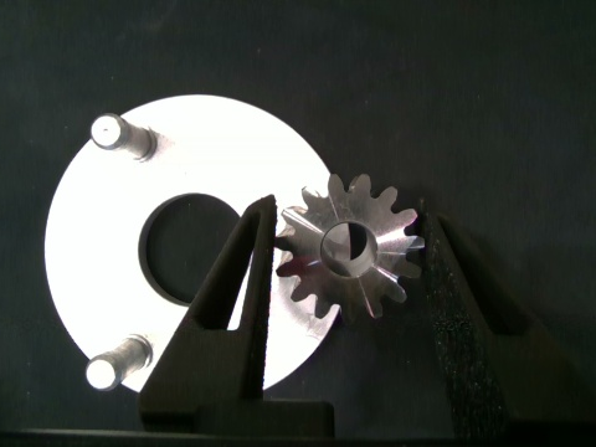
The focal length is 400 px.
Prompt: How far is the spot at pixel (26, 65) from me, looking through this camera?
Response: About 190 mm from the camera.

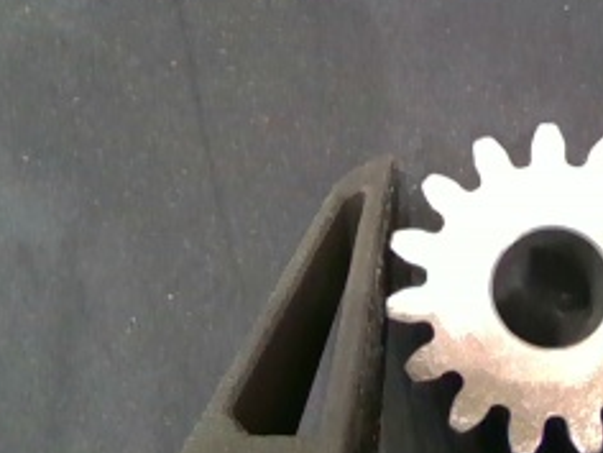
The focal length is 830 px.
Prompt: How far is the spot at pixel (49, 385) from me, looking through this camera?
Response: About 138 mm from the camera.

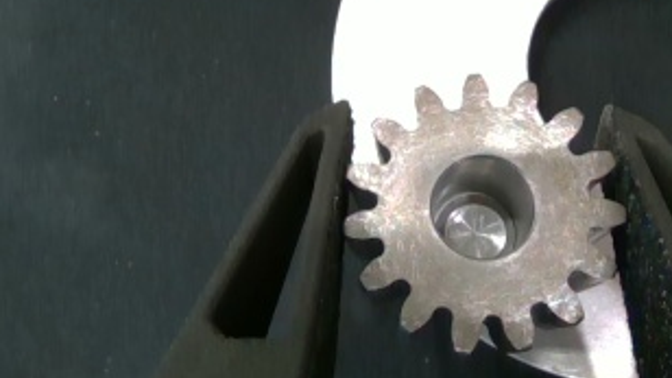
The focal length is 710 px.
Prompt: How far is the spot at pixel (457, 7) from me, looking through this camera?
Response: About 155 mm from the camera.

